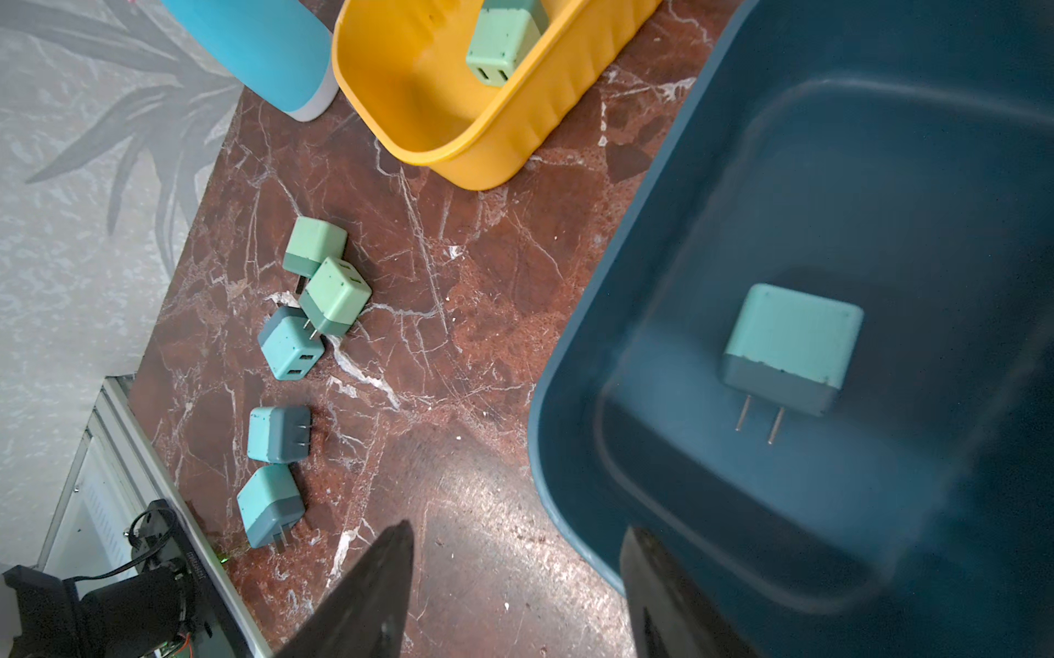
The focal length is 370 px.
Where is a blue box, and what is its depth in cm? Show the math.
Pixel: (280, 426)
Edge pixels: (248, 432), (309, 435)
Size in the image = √((309 − 248)² + (435 − 432)²) = 61 px
True size ≈ 5.1 cm
Distance = focal length × true size / size in the image = 370 × 5.1 / 61 = 30.9 cm
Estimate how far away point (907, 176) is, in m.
0.163
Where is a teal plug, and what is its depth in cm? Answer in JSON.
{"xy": [788, 352], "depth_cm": 15.4}
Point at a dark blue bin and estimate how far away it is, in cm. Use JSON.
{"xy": [851, 174], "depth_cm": 17.2}
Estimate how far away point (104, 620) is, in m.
0.300
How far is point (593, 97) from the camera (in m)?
0.238
